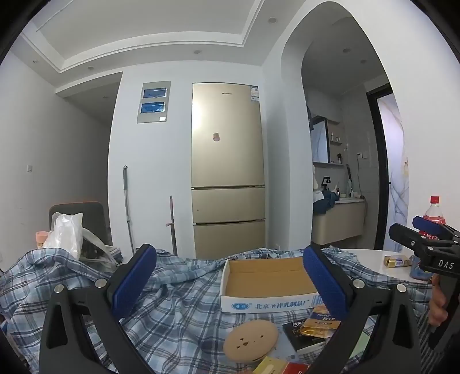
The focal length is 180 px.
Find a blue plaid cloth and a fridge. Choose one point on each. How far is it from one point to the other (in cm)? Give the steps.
Blue plaid cloth: at (178, 327), depth ≈ 21.1 cm
Fridge: at (227, 153), depth ≈ 121.8 cm
Difference in the image plane ≈ 49.6 cm
Depth difference = 121.8 - 21.1 = 100.7 cm
Total distance = √(difference in the image plane² + depth difference²) = √(49.6² + 100.7²) = 112.3 cm
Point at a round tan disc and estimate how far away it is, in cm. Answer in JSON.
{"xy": [253, 339], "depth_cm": 17.9}
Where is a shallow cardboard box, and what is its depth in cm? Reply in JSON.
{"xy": [270, 284], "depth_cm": 37.7}
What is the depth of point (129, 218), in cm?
156.7
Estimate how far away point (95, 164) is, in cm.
265.3
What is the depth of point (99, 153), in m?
2.746
